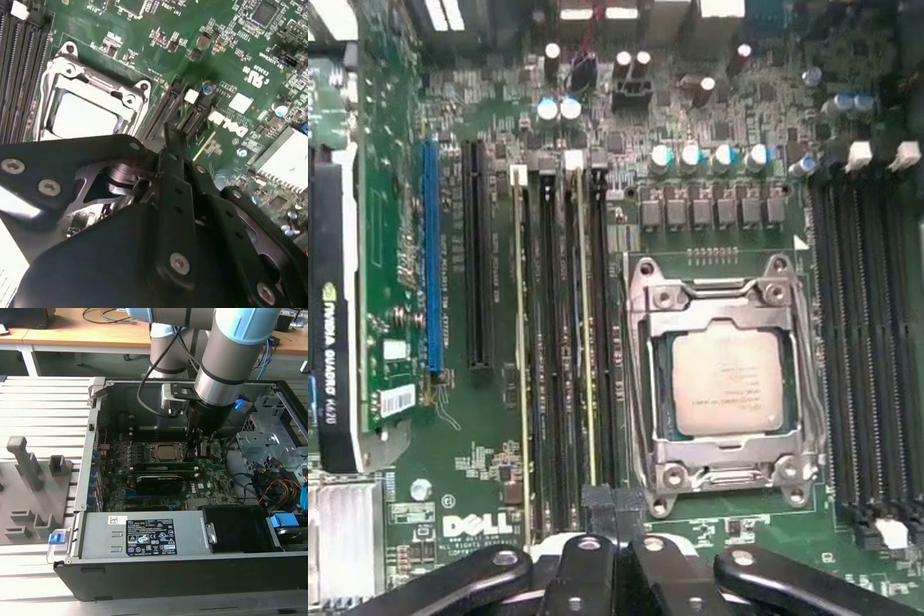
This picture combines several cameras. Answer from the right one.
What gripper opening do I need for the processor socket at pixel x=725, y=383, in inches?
1.7 in
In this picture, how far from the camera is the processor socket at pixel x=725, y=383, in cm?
19.9 cm
